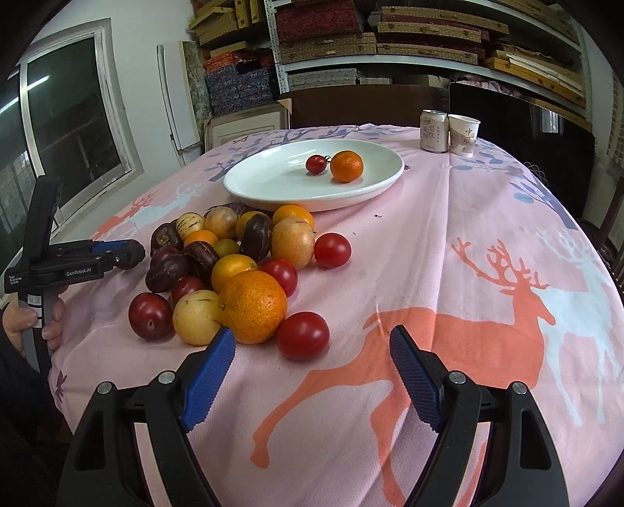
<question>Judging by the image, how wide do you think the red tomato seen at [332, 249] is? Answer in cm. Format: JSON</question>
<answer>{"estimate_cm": 3.0}</answer>
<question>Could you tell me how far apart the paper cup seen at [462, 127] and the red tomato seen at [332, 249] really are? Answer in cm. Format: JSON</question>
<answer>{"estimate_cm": 41.9}</answer>
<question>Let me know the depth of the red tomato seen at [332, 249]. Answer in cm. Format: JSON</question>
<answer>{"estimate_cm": 19.0}</answer>
